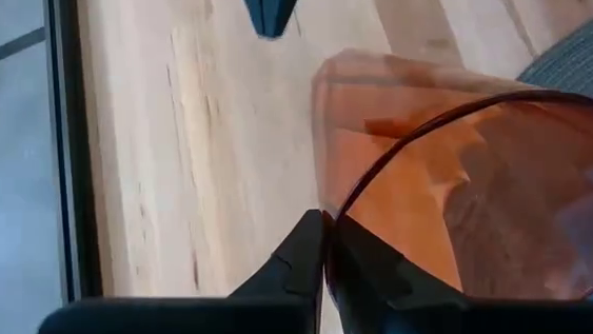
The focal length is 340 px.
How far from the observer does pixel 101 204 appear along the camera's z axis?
0.29 metres

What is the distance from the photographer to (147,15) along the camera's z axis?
31.0cm

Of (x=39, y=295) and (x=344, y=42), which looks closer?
(x=344, y=42)

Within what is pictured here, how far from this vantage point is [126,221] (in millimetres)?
284

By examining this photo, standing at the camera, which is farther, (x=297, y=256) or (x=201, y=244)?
(x=201, y=244)

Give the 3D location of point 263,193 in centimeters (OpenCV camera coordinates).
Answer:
(-2.5, 2.0, 25.7)

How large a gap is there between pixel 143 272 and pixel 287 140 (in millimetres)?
157

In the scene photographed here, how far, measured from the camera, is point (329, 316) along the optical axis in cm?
23.3

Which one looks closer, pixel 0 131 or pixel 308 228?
pixel 308 228

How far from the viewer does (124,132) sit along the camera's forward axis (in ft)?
0.98

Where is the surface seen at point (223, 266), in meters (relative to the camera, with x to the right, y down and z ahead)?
(-0.055, 0.075, 0.257)

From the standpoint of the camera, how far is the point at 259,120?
0.27 metres

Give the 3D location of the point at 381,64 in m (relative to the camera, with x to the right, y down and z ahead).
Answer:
(0.061, -0.073, 0.245)

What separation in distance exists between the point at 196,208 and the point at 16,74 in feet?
5.69

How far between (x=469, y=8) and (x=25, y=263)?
66.55 inches

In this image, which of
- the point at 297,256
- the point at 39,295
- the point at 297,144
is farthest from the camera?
the point at 39,295

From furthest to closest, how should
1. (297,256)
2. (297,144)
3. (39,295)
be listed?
(39,295) > (297,144) > (297,256)

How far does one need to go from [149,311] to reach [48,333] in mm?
12

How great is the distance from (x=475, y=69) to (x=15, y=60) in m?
1.91

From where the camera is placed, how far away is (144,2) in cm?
31.3

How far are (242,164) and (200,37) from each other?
12.0 cm

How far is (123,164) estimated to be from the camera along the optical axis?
293 millimetres

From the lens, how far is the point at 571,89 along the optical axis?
0.21 metres
